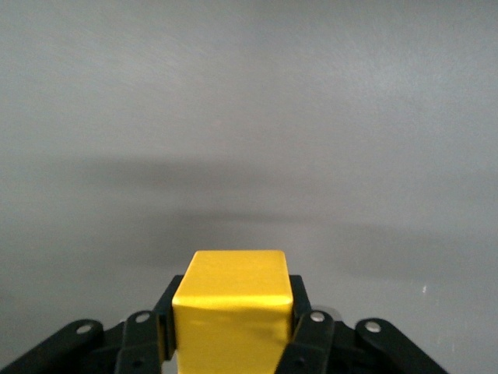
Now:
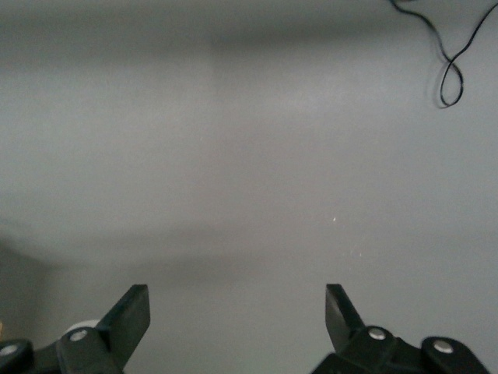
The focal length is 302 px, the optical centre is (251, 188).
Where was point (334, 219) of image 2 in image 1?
[427, 287]
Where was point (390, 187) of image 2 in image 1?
out of view
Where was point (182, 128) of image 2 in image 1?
[189, 101]
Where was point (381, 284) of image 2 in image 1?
out of view
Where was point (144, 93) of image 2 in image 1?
[124, 25]
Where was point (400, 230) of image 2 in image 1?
out of view
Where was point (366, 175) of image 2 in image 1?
out of view
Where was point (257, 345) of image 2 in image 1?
out of view
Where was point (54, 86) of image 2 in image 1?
out of view
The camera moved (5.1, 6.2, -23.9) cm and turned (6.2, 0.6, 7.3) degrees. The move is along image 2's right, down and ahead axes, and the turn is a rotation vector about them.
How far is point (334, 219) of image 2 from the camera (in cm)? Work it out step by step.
In image 1: (427, 287)
Lens distortion: small
Without the rotation = (427, 287) rotated by (-6.2, -0.6, -7.3) degrees = (443, 300)
Shift in x = 443 − 334 = 109 px
Pixels from centre = 443 − 251 = 192 px
Depth = (focal length × move right − pixels from centre × move ahead) / shift = (302 × 5.1 − 192 × (-23.9)) / 109 = (1540.2 − (-4588.8)) / 109 = 6129 / 109 = 56.2 cm
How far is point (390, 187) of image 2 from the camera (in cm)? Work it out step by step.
In image 1: out of view, so can't triangulate
Depth by eye ≈ 54.5 cm
